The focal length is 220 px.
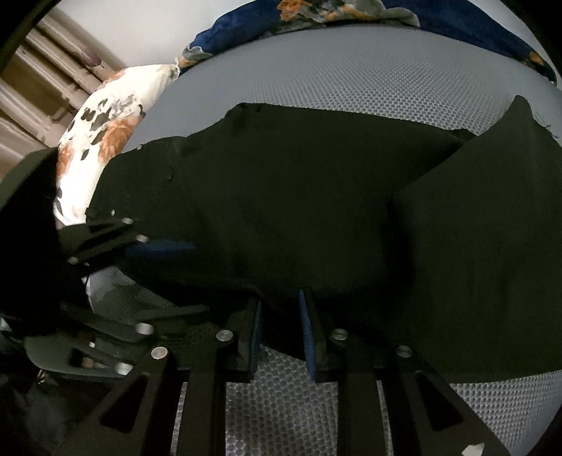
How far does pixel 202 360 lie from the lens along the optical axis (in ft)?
0.21

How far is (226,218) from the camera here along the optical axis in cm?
16.6

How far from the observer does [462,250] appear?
0.10 m

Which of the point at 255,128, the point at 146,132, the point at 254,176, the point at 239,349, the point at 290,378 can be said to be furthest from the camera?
the point at 146,132

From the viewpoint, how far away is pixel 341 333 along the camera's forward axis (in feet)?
0.27

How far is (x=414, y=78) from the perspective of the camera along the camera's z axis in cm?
16.2

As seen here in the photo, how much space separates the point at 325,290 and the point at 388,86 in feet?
0.74

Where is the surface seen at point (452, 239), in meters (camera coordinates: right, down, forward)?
(0.106, 0.001, 0.102)

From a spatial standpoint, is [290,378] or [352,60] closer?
[290,378]

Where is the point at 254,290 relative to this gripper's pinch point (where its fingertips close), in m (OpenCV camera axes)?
(-0.018, -0.002, 0.007)

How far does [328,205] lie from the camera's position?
5.74 inches

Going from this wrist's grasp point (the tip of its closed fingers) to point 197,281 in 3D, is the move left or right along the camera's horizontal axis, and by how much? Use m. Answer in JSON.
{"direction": "left", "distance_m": 0.061}

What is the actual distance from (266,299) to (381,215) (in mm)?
93

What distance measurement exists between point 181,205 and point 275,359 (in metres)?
0.16

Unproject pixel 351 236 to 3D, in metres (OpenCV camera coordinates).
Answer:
(0.045, -0.001, 0.133)

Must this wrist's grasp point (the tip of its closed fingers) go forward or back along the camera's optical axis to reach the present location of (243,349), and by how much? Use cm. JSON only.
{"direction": "back", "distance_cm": 5.6}

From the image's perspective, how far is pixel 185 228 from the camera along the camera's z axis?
174 millimetres

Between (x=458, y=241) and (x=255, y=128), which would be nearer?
(x=458, y=241)

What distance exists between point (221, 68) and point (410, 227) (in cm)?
49.0

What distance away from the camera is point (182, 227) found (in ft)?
0.57

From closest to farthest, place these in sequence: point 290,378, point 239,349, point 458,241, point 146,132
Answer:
point 239,349
point 458,241
point 290,378
point 146,132

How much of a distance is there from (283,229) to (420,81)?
23.6 cm

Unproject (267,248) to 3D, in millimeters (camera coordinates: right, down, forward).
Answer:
(-9, 7, 148)

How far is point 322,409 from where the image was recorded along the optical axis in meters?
0.11

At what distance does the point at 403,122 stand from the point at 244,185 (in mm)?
148

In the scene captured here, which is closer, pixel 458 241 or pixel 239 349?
pixel 239 349

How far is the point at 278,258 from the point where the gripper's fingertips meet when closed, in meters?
0.03
